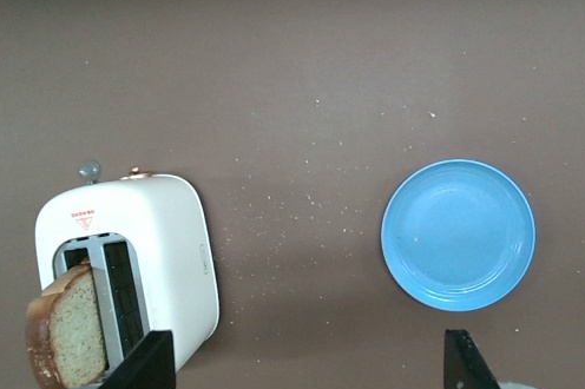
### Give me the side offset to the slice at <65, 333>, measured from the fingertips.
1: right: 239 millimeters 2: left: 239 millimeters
2: left: 239 millimeters

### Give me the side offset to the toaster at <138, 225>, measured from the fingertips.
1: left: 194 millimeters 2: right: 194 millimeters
1: left: 194 millimeters

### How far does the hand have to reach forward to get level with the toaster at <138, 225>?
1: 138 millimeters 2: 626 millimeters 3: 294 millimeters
3: 294 millimeters

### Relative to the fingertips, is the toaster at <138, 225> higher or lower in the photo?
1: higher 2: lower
1: higher

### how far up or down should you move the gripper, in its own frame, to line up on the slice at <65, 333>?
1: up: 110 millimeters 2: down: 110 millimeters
2: down: 110 millimeters

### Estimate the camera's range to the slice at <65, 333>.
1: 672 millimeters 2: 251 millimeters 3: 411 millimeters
3: 411 millimeters

